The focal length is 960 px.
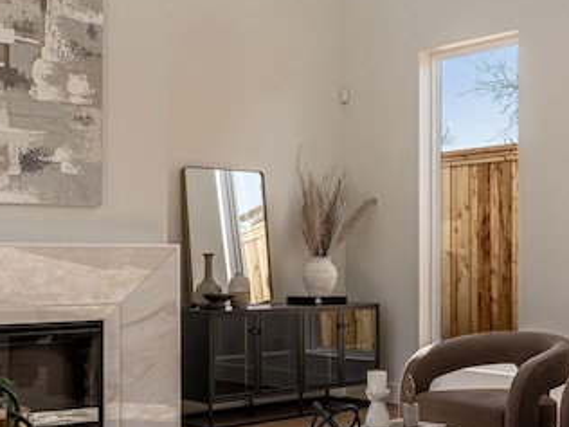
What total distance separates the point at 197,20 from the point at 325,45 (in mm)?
1199

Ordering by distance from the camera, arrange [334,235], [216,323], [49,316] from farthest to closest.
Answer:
[334,235] → [216,323] → [49,316]

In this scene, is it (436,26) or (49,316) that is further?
(436,26)

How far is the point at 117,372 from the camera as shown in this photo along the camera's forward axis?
17.5 feet

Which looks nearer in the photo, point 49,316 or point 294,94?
point 49,316

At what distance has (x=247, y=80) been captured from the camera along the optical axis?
7.04 metres

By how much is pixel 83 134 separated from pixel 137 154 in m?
0.38

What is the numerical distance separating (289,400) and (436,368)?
208cm

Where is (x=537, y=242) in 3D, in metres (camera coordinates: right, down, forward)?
(1.63, 0.19, 6.21)

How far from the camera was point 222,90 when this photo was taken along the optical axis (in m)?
6.87

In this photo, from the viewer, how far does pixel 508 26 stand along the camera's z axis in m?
6.46

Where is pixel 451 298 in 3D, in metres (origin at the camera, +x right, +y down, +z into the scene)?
(1.28, 0.65, 7.39)

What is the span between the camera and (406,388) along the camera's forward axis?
12.6ft

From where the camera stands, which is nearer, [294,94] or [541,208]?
[541,208]

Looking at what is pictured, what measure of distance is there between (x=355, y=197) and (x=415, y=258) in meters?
0.75

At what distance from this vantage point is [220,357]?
20.0ft

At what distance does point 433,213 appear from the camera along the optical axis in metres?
7.08

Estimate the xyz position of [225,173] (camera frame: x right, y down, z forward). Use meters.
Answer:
(-0.41, -0.28, 6.80)

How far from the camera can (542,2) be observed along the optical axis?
626 cm

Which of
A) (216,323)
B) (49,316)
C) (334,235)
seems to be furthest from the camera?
(334,235)

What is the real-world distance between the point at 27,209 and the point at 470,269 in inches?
141

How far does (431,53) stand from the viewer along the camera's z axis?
7.04m

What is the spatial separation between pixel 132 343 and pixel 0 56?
1.72 meters
